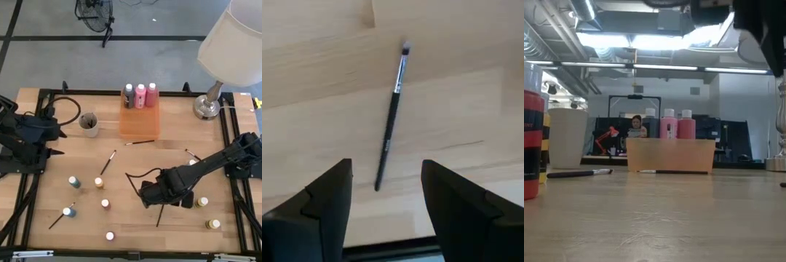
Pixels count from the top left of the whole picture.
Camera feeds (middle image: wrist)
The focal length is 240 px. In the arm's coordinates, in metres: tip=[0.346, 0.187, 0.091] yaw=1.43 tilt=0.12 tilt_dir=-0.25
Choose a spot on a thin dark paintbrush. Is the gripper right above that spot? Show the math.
Thin dark paintbrush: at (390, 117)
Where the gripper would land: (381, 94)
Offset right in the image ≈ 0.009 m
Offset up in the image ≈ -0.020 m
Image right, in the arm's axes = (cos(yaw), sin(yaw)) = (cos(1.43), sin(1.43)) = (0.140, 0.990)
Image up, in the arm's axes = (-sin(yaw), cos(yaw)) = (-0.990, 0.140)
Move = offset right × image right + offset up × image up = 0.009 × (0.140, 0.990) + (-0.020) × (-0.990, 0.140) = (0.021, 0.006) m
Target = tip + move = (0.346, 0.187) + (0.021, 0.006) = (0.367, 0.193) m
Length of the move = √(0.021² + 0.006²) = 0.022 m
Lined up (within 0.02 m)? 0.022 ≥ 0.02, so no
